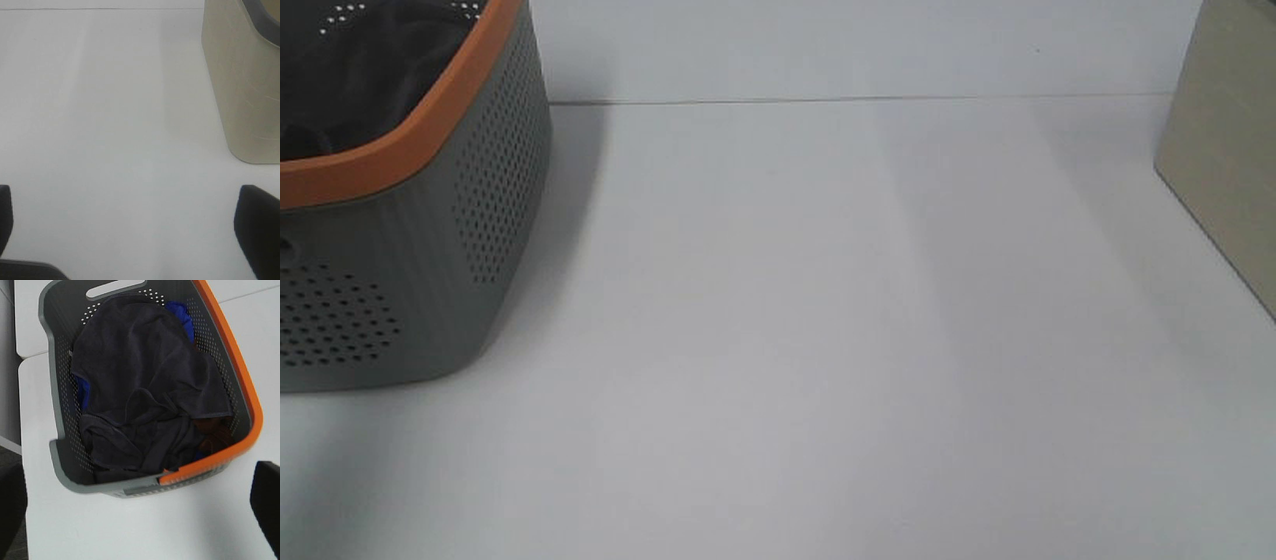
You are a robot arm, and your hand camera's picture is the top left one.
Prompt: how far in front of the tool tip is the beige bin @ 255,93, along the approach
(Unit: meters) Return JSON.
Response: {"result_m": 0.205}

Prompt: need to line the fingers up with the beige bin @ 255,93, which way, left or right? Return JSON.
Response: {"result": "right"}

